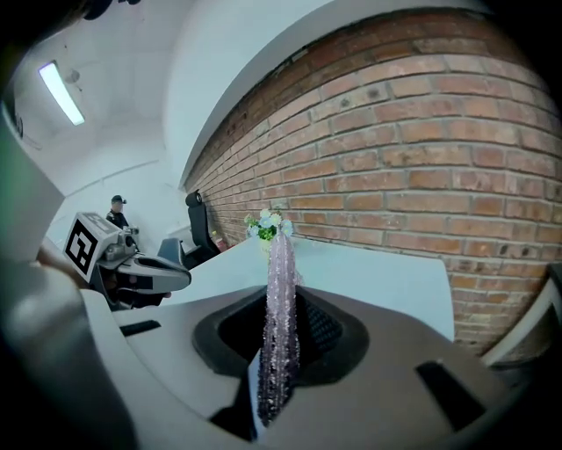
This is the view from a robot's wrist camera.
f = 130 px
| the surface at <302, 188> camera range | 49 cm. |
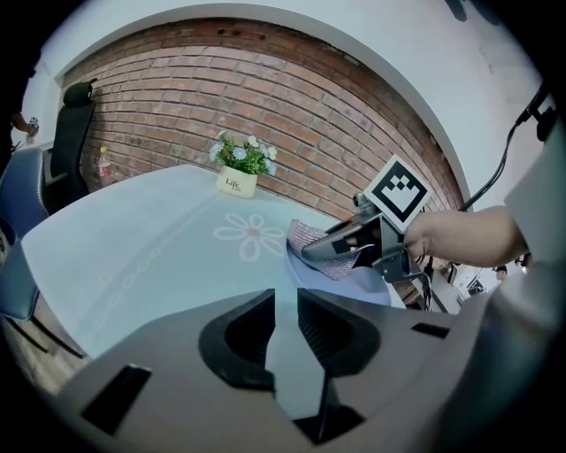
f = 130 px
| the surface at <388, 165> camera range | 12 cm. |
